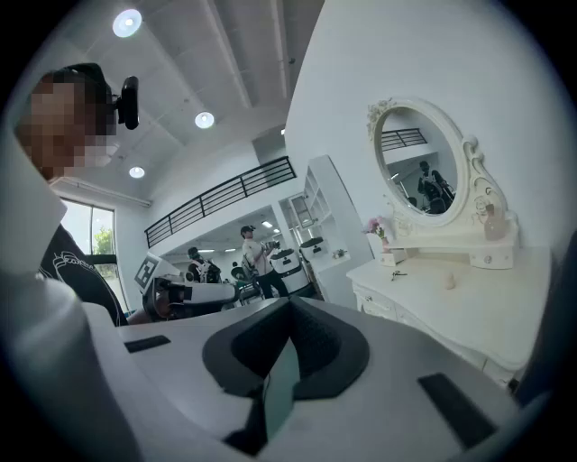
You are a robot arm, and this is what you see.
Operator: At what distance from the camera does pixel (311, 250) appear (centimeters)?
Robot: approx. 264.6 cm
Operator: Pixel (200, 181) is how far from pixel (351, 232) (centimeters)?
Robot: approx. 468.2 cm
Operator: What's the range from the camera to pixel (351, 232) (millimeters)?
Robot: approx. 1318 mm
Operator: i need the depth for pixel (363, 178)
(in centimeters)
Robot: approx. 97.8 cm
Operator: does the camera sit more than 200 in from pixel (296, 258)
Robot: no
